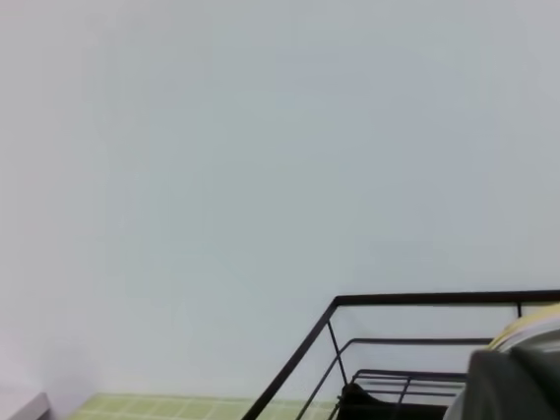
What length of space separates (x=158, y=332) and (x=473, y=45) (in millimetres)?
457

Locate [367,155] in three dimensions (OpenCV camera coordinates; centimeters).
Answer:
(7.7, -4.8, 53.4)

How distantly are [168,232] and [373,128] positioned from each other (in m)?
0.252

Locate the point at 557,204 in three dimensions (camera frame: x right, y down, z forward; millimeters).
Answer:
(223, -4, 491)

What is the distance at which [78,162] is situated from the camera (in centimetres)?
66.0

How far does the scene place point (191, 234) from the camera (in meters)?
0.633

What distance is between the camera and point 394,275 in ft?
1.851

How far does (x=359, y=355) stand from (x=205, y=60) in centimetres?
32.8

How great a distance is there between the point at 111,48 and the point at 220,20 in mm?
124

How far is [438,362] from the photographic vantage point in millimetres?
578

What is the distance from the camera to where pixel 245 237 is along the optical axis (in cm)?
61.0

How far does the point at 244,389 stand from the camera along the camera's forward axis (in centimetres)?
67.9

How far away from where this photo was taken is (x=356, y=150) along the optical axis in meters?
0.536

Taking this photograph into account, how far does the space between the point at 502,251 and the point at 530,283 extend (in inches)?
1.47

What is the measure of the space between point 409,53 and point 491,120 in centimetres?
8.5

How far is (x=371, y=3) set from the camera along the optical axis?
49.8cm

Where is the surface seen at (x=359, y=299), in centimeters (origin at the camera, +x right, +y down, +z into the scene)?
(7.8, 8.8, 58.4)

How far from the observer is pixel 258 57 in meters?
0.545
